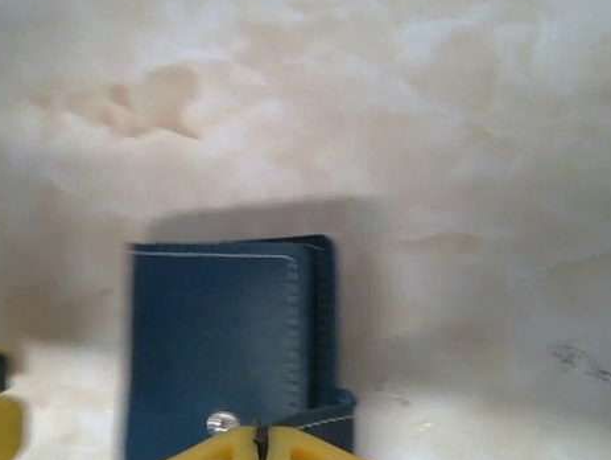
Let me know the depth of the spot at pixel (x=484, y=115). [mm] Just the number.
Answer:
157
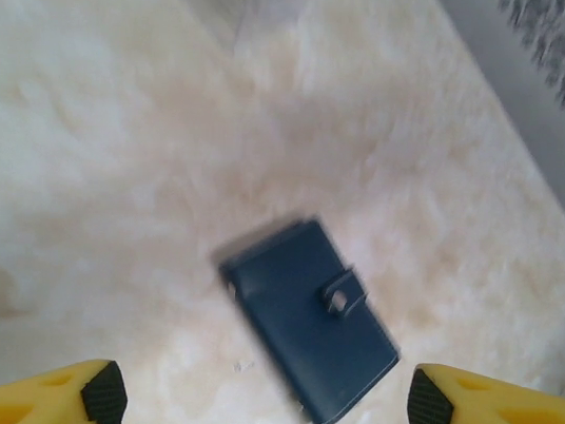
Let me know the depth of the spot at pixel (x=59, y=248). [mm] Just the number.
Answer:
192
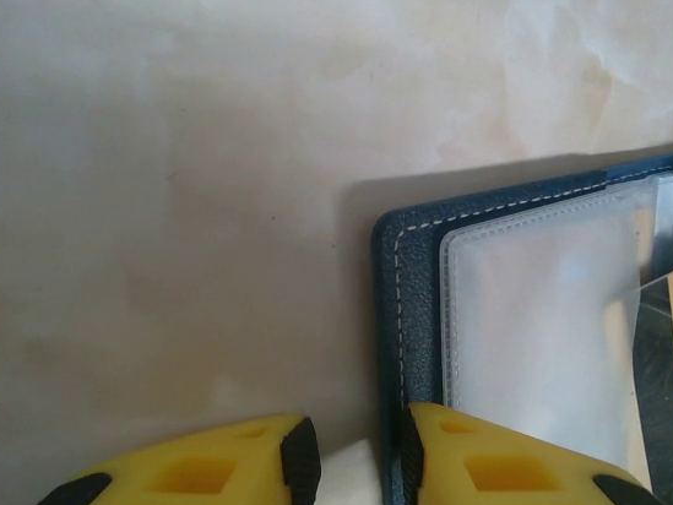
Let me know the depth of the spot at pixel (x=166, y=484). [mm] Just the number.
Answer:
68
